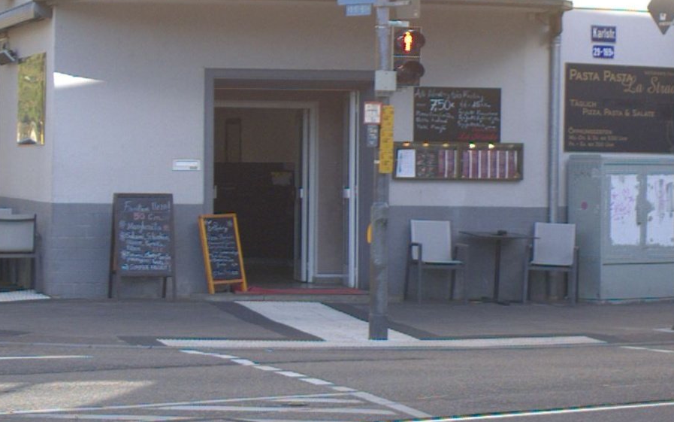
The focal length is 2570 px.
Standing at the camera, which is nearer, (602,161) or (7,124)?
(602,161)

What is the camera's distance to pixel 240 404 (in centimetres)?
1586

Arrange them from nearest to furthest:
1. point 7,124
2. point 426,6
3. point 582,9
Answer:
point 426,6 < point 582,9 < point 7,124

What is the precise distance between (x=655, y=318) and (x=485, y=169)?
2.70 meters

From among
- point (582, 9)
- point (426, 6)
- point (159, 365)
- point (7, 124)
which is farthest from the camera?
point (7, 124)

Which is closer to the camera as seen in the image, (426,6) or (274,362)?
(274,362)

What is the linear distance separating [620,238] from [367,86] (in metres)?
3.26

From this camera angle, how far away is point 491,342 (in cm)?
2345

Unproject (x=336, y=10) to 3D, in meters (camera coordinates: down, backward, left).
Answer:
(-2.15, -27.84, 0.01)

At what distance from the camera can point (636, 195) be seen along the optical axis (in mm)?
28699

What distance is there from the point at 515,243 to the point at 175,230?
382 centimetres

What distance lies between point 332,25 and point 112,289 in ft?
12.2

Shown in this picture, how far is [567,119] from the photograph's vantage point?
1130 inches

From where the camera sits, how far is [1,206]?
30.7 meters

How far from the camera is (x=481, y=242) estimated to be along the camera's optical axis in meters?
28.3

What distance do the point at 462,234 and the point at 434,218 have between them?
13.8 inches

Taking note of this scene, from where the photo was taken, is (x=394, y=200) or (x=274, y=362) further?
(x=394, y=200)

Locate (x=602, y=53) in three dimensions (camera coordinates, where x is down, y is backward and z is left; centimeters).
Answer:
(-176, -2900, -297)

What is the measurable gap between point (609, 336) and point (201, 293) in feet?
16.1

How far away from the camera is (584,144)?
94.9 ft

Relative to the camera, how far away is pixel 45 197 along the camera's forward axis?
28760 mm

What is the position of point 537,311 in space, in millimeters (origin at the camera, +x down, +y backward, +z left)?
(1056, -27573, -2134)

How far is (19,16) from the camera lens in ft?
97.9
